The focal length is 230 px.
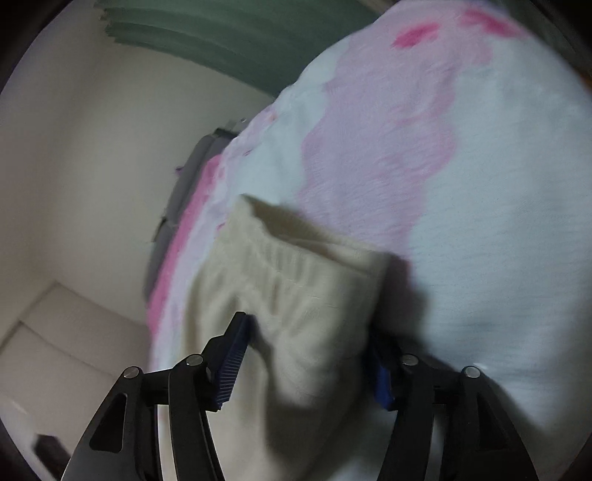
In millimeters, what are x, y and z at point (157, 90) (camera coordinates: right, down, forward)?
(-1414, -1633, 1489)

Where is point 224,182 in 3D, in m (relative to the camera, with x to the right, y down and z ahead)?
(-0.161, -0.156, 0.454)

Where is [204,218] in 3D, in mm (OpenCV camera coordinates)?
(-231, -90, 520)

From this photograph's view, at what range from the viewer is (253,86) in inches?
68.47

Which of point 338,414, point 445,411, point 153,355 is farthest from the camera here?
point 153,355

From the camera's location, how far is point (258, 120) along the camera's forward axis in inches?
16.56

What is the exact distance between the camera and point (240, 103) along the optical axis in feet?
6.031

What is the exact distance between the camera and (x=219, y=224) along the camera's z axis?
36.4cm

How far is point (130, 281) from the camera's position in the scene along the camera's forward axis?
205.0 cm

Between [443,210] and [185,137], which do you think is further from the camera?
[185,137]

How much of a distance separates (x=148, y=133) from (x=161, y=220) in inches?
36.29

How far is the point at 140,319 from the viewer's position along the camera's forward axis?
221.5 cm

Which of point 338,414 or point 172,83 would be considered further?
point 172,83

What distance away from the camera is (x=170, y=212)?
1848mm

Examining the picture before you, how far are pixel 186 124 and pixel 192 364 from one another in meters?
2.370

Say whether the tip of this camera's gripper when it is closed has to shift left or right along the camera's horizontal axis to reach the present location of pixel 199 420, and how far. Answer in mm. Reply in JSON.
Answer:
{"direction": "left", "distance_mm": 28}

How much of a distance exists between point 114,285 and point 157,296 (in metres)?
1.107

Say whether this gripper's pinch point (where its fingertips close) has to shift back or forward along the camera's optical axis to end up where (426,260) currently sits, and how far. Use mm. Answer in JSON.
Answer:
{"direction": "back", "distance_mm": 57}

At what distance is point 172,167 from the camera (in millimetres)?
1860

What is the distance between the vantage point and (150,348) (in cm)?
200.3

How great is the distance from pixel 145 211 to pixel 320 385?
8.060 feet

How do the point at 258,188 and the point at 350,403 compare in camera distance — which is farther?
the point at 258,188

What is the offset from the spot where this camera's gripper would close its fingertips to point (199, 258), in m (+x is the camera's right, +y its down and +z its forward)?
(-0.189, -0.030, 0.273)

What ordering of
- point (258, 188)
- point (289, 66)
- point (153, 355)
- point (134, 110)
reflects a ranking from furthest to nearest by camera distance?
point (134, 110) > point (289, 66) > point (153, 355) > point (258, 188)

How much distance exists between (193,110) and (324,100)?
229.7cm

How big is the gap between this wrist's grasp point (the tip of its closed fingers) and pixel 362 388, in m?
0.058

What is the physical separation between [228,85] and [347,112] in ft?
7.801
